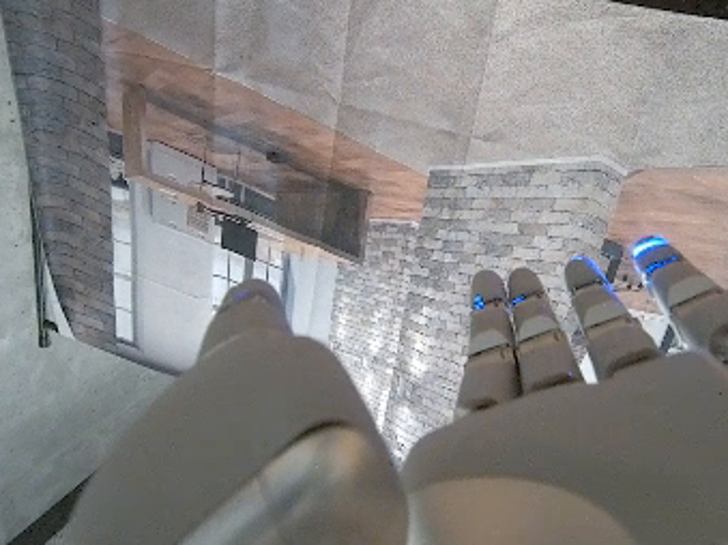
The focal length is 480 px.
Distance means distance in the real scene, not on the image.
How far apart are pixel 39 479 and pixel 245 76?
129.0 centimetres

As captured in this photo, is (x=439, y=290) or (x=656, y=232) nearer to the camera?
(x=656, y=232)

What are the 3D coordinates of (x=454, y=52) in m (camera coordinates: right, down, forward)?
(0.132, -0.289, 0.664)

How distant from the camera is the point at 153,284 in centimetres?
103.8

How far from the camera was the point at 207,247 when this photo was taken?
952mm

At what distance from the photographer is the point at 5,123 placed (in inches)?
43.95

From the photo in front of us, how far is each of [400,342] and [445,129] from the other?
0.347m

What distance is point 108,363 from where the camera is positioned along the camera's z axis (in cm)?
160.6

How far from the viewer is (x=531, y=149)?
25.92 inches

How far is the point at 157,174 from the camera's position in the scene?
3.109ft

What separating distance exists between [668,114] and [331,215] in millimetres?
525

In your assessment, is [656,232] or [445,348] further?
[445,348]

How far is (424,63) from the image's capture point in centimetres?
68.6

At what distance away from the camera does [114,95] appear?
0.931 m

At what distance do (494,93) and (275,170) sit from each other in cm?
38.9

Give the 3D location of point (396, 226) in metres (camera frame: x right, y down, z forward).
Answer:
(0.058, -0.070, 0.781)

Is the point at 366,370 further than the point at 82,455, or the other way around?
the point at 82,455

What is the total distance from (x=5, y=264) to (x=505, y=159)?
1157mm

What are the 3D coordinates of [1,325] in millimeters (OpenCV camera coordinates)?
(-838, 113, 1244)

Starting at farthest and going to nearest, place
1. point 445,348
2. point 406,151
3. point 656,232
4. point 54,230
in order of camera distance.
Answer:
point 54,230, point 445,348, point 406,151, point 656,232

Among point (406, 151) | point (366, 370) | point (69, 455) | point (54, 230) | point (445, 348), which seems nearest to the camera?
point (406, 151)

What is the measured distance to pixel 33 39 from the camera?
96.5 centimetres

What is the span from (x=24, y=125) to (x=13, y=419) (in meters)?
0.721
